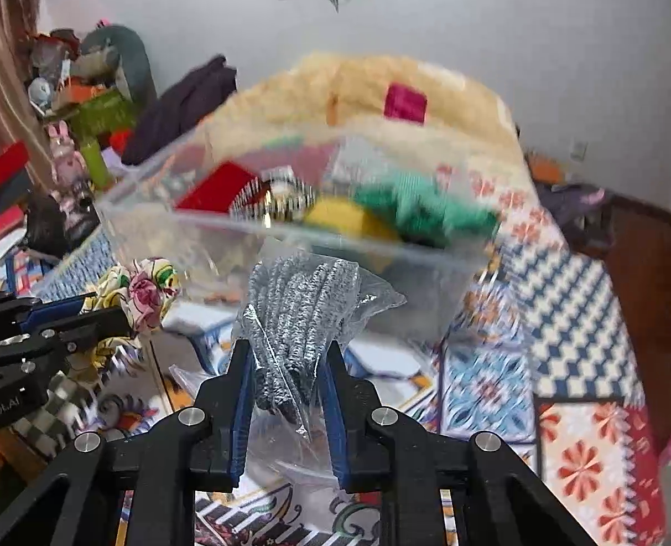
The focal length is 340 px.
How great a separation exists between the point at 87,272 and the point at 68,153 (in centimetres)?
93.4

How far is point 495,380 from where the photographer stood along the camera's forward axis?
196 mm

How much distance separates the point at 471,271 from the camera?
0.540ft

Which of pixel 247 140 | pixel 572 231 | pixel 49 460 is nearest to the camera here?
pixel 49 460

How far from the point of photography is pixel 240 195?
0.24m

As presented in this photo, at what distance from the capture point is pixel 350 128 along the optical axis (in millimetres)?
590

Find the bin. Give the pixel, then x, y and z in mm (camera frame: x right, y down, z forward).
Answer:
(203, 235), at (-78, -23, 194)

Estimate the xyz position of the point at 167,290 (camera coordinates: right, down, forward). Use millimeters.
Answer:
(-85, 9, 161)

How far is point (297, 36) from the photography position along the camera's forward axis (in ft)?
4.02

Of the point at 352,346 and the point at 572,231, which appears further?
the point at 572,231

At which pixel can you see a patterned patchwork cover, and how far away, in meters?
(569, 300), 0.245 meters

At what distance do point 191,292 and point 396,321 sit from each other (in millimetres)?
152

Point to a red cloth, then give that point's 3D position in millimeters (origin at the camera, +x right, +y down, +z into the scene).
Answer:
(214, 187), at (-95, -68, 255)

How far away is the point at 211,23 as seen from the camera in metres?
1.20

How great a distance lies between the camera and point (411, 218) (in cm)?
16.2

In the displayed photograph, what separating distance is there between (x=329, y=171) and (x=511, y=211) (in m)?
0.26

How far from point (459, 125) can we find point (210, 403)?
0.69 meters

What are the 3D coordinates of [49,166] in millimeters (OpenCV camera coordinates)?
(-1445, -558, 1239)

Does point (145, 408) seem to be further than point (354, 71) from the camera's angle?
No

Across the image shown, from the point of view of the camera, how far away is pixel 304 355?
0.12 metres
